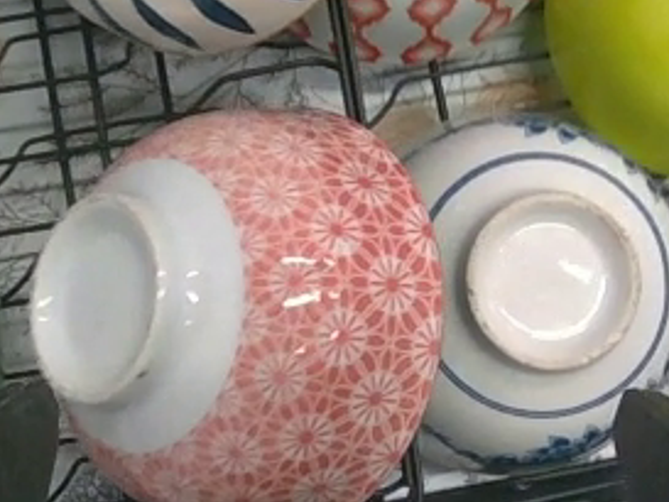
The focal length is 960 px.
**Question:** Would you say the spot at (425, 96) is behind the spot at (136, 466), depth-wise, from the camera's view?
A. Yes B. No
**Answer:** A

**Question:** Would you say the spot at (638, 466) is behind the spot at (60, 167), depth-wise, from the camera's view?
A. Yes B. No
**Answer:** B

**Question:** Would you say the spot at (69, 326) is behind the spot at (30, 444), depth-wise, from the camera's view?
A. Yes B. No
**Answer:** A

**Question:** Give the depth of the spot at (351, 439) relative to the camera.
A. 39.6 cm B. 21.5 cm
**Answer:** B

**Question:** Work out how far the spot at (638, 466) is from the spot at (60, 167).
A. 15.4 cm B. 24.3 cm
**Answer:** B

